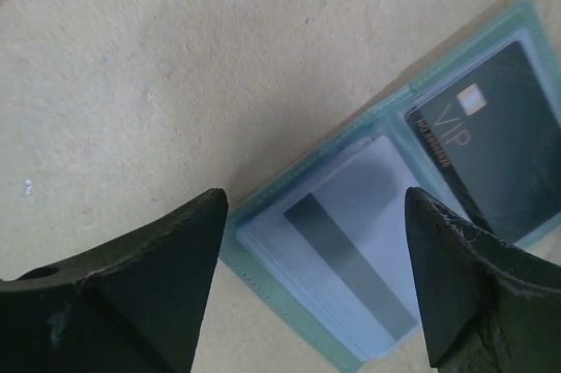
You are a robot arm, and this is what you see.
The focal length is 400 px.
Are my fingertips within 4 centimetres of the black credit card at 493,137?
=> Nope.
